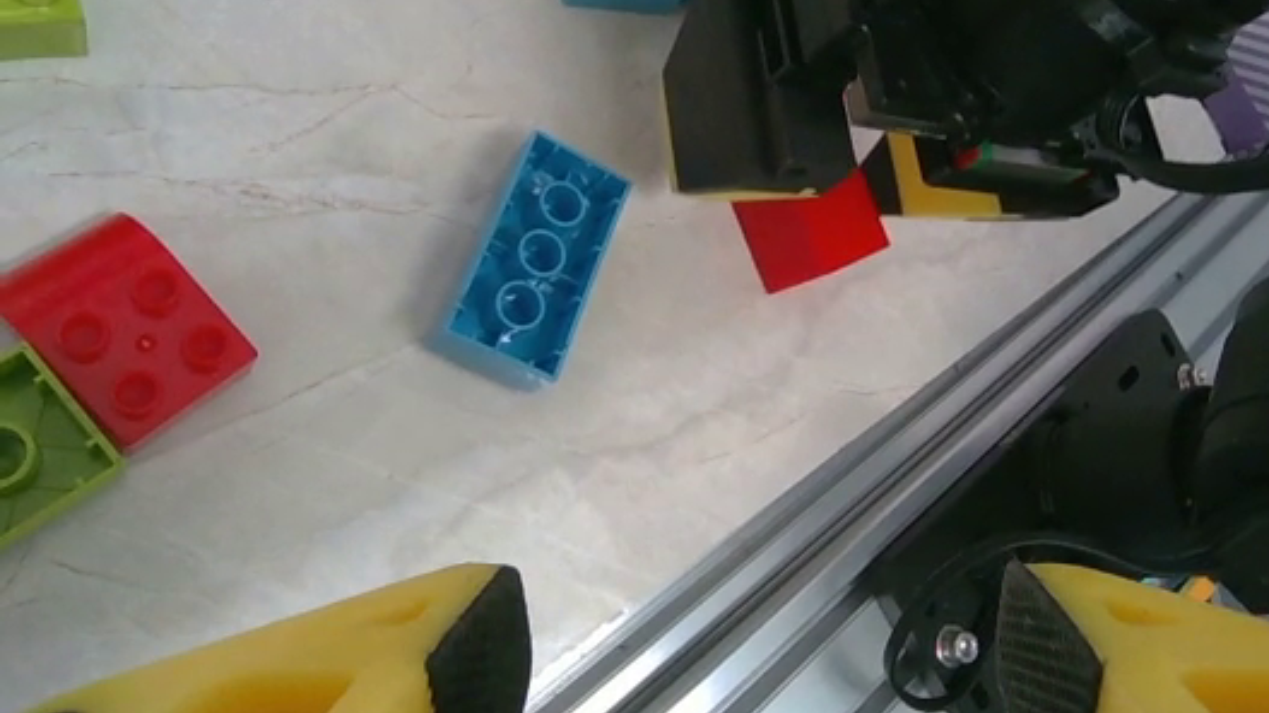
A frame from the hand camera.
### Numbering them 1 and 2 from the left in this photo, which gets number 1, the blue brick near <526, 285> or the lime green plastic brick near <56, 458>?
The lime green plastic brick

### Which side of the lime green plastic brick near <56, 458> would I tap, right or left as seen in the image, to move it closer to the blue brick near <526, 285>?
Left

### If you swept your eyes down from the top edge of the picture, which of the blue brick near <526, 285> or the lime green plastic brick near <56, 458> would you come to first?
The blue brick

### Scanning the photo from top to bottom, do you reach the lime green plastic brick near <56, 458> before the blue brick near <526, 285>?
No

